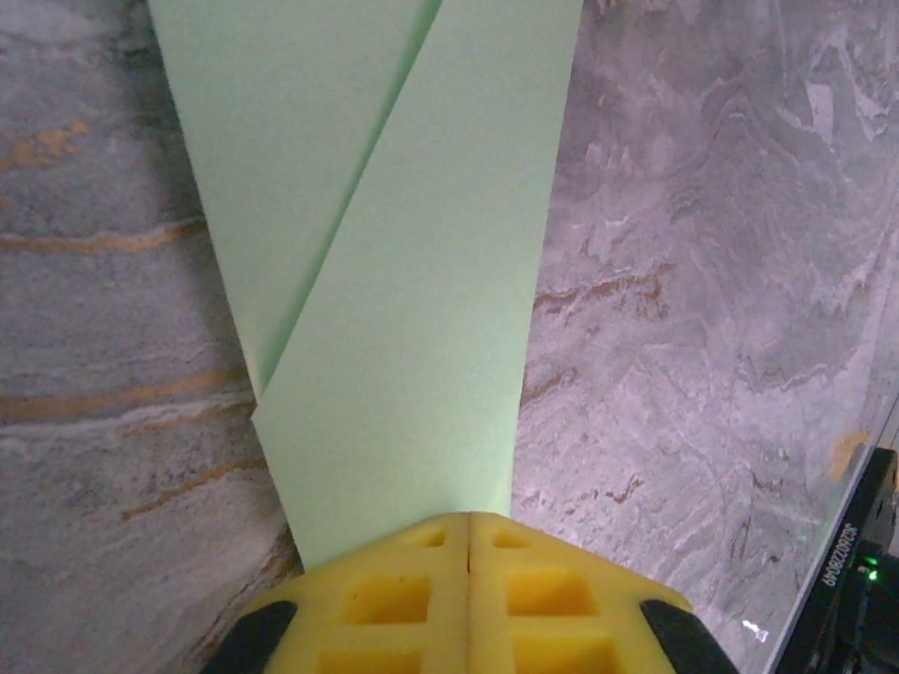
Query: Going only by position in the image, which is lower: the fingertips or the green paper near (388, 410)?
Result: The fingertips.
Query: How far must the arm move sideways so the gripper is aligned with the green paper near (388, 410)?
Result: 11 millimetres to the left.
